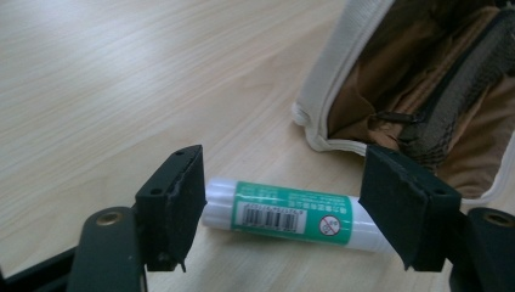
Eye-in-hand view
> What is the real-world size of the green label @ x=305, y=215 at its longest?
Around 5.9 cm.
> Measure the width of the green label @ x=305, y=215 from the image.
Around 2.4 cm.
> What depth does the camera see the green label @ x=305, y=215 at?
Around 13.0 cm.
